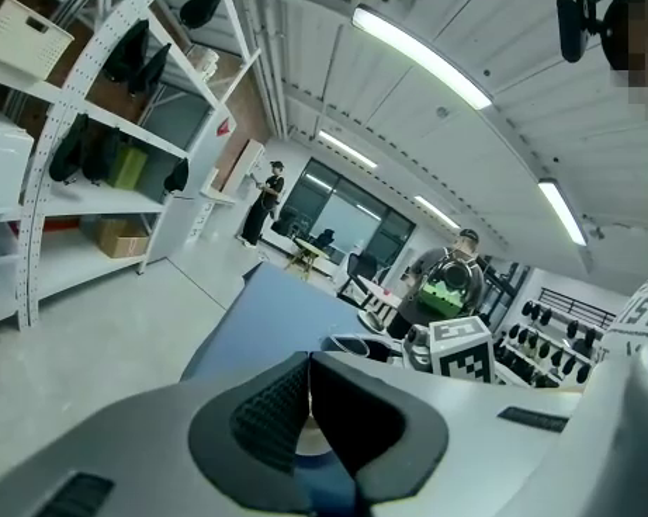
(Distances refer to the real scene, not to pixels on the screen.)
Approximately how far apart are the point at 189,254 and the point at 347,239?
3.341 m

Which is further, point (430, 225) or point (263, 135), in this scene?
point (430, 225)

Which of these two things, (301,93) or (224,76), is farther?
(301,93)

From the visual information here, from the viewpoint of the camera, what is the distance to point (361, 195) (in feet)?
15.076

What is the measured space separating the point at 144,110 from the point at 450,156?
11.606ft

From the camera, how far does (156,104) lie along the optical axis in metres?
1.077

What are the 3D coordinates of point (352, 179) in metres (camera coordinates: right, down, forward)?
(0.645, -1.767, 4.538)

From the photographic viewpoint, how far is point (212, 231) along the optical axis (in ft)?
10.003

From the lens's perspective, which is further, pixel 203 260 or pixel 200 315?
pixel 203 260

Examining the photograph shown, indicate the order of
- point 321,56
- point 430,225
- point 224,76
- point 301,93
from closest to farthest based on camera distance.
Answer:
point 224,76, point 321,56, point 301,93, point 430,225

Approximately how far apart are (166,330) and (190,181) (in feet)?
3.804

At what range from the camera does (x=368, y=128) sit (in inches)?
121.22

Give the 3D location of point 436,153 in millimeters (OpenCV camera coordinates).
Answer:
(1685, -1518, 2759)

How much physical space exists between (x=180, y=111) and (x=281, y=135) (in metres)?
3.493

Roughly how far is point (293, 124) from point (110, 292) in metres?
4.673

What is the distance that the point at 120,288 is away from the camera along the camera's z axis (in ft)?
3.551

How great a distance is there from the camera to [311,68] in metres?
2.199

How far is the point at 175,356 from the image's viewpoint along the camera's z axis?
3.264ft

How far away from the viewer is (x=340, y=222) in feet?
15.308

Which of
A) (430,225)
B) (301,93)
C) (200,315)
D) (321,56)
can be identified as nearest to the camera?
(200,315)

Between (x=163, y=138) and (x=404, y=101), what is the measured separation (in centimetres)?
253.6

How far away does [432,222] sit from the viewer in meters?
4.580

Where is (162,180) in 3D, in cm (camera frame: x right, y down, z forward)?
(-115.5, -55.6, 121.4)
